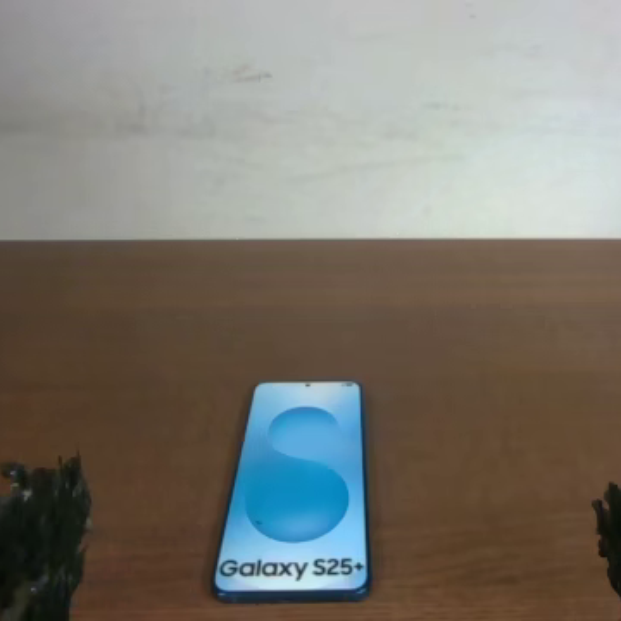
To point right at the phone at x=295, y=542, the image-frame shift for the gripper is down.
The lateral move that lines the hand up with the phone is 30 mm to the left.
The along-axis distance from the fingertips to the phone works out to 128 mm.
